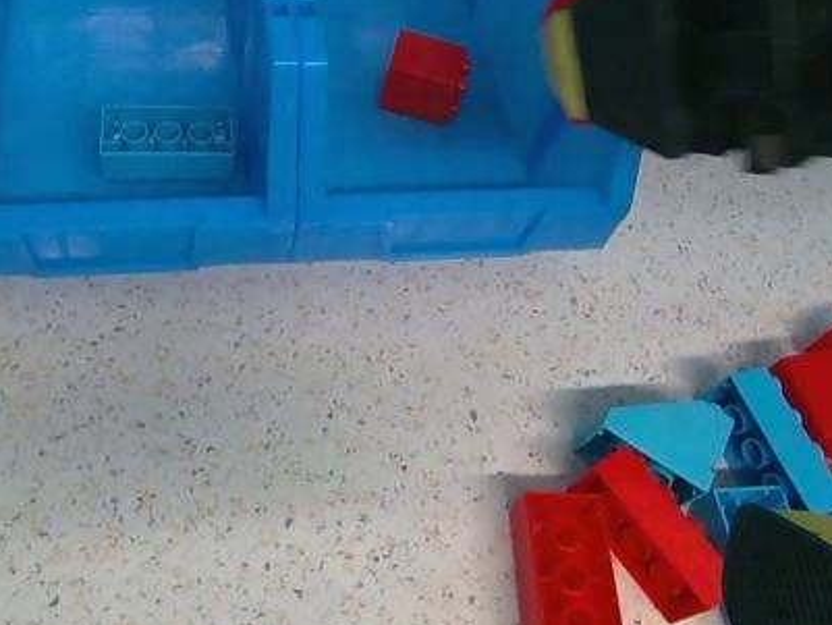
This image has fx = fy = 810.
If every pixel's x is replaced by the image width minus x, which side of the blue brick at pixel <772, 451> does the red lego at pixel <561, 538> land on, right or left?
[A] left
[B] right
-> B
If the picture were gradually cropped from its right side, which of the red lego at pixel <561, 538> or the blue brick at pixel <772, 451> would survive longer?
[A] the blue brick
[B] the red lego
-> B
